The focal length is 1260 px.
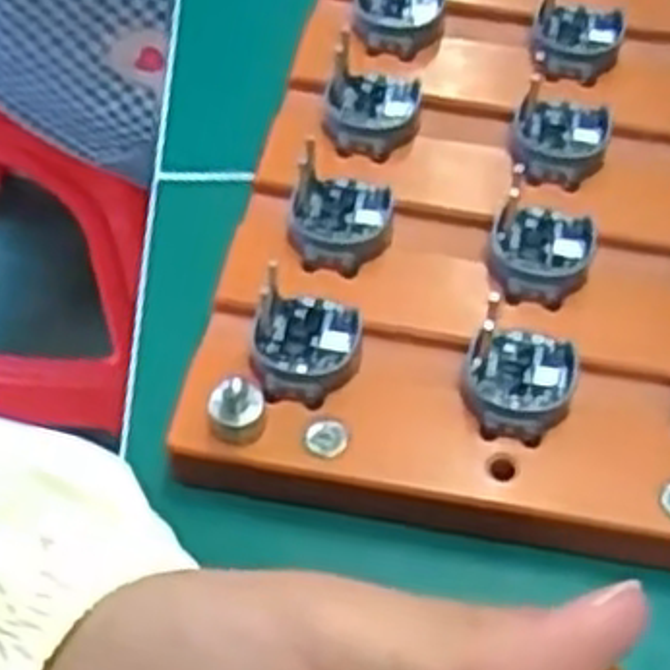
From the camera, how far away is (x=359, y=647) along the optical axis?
196mm

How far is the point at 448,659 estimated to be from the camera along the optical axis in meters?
0.19

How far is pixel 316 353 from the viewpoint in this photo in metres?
0.29

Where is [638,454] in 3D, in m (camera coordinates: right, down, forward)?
(0.068, 0.027, 0.280)

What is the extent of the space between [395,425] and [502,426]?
0.02 m

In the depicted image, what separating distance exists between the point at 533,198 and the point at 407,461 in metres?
0.08

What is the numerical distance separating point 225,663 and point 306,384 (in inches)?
3.75

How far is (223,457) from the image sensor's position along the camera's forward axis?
281 mm

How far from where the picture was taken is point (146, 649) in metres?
0.21

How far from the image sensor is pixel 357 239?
0.31m

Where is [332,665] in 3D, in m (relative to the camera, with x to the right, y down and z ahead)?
(0.000, 0.053, 0.196)

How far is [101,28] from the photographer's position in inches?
27.77

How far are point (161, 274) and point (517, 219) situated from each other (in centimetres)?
9.8

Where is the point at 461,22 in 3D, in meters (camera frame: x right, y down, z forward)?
(0.036, -0.087, 0.370)

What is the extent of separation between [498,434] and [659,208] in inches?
3.19

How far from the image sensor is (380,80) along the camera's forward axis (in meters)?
0.35

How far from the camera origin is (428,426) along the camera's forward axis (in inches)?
11.18
